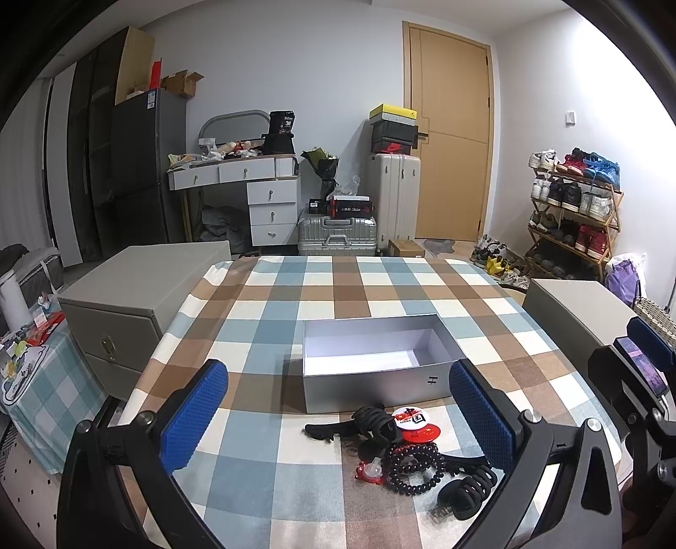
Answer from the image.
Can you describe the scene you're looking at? I'm looking at a table covered with a checked cloth in blue, brown and white, with an open grey box and a small cluster of items including a dark beaded bracelet on it. Behind it are a white dressing table, suitcases and a wooden door. A rack full of shoes stands against the wall on the right.
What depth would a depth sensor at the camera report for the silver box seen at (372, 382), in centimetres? 25.4 centimeters
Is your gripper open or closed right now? Open
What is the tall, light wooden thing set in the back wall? A door
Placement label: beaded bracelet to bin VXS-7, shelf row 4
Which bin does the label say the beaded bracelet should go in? The label says it should go in bin VXS-7.
